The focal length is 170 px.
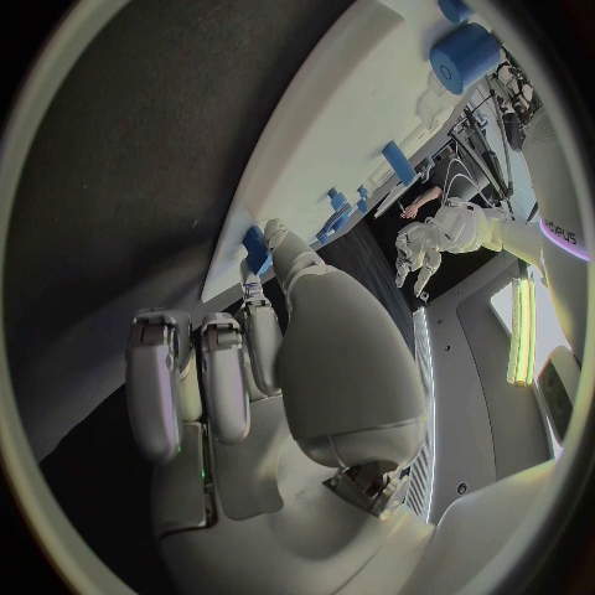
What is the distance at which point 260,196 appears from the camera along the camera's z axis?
80 mm

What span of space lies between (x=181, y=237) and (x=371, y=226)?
2712 millimetres

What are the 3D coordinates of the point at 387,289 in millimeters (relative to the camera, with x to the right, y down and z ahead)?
(1159, -79, 1857)

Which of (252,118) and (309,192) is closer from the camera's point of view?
(252,118)

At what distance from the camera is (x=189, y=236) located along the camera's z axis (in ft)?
0.28

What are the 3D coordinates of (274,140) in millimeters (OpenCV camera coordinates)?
(-8, -58, 64)

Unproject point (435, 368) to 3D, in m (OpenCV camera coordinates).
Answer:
(1.568, 0.628, 1.371)

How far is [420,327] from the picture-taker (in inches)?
79.42

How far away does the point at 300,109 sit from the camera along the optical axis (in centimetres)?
5.2

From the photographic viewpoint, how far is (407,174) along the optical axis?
116 mm

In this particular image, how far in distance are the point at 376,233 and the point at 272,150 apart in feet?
8.87

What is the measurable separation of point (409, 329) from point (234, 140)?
2560mm

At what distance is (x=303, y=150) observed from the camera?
2.52 inches

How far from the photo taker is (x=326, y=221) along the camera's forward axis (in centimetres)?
27.9

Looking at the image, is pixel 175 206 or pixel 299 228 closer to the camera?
pixel 175 206

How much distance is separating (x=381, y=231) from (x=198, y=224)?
8.917 feet

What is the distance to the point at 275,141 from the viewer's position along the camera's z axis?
64 millimetres

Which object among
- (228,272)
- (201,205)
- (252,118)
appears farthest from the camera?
(228,272)

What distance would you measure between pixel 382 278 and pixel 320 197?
2.05m

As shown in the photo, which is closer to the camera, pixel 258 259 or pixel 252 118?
pixel 252 118

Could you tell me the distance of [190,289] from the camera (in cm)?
13.2

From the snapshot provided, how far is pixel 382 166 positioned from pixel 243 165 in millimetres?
222

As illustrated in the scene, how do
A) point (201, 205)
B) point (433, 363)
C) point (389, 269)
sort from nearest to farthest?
point (201, 205) < point (433, 363) < point (389, 269)
